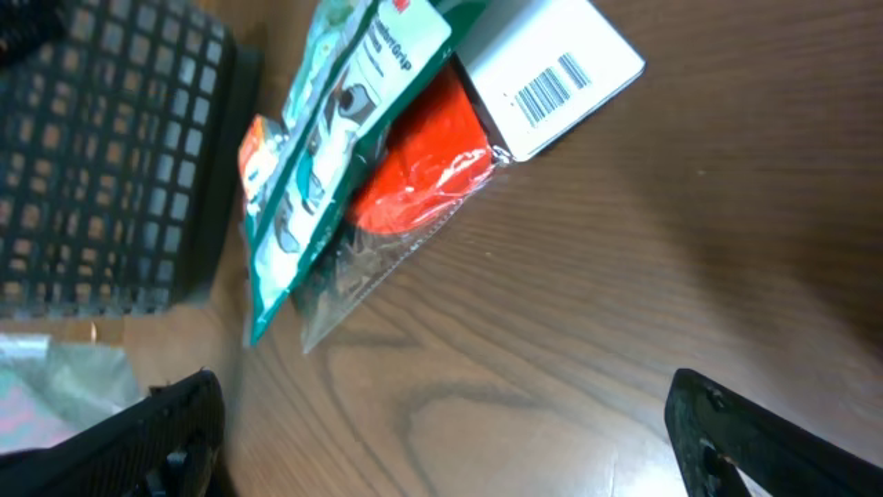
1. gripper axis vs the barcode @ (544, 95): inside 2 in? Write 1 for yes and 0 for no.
0
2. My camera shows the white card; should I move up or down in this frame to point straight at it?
Up
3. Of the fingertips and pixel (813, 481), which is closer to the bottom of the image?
Pixel (813, 481)
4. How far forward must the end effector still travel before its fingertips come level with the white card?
6.1 in
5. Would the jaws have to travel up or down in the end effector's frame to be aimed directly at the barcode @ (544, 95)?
Up
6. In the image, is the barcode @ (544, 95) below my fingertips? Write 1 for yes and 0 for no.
0
